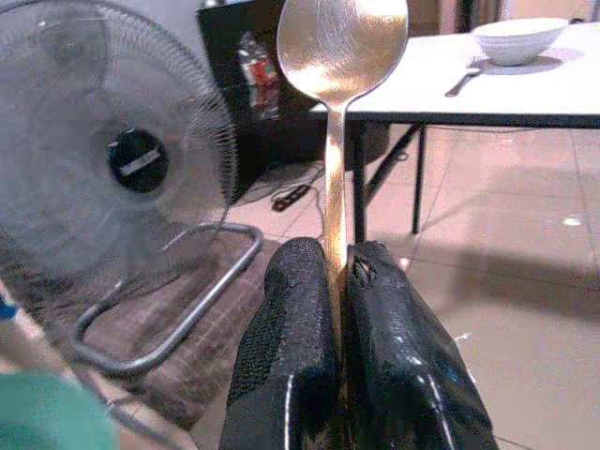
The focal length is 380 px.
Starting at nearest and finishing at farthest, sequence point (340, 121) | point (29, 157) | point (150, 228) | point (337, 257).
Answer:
1. point (337, 257)
2. point (340, 121)
3. point (29, 157)
4. point (150, 228)

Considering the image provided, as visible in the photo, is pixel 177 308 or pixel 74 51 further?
pixel 177 308

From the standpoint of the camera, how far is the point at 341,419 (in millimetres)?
62

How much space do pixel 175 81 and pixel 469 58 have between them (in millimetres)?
589

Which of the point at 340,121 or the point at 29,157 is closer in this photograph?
the point at 340,121

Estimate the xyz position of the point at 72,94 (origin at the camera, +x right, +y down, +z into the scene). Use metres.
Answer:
(-0.298, -0.169, 0.490)

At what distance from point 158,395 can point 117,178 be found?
336 millimetres

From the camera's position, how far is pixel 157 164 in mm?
567

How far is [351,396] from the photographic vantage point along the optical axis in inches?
2.52

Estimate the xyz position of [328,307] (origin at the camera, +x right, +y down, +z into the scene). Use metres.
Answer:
(0.005, 0.015, 0.067)

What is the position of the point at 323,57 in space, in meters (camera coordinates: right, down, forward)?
(0.007, -0.057, 0.129)

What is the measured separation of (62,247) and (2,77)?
0.704ft

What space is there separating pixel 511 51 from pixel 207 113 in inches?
21.63

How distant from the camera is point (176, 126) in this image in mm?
601

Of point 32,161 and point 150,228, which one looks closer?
point 32,161

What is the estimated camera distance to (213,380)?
65.1cm

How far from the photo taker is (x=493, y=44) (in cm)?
68.2

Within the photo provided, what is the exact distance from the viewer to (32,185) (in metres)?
0.468

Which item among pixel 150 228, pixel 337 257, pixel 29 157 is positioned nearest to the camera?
pixel 337 257

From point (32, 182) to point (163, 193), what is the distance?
0.170m

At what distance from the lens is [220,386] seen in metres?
0.674

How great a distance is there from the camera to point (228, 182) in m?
0.721

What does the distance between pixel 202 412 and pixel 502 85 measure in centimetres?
75.0
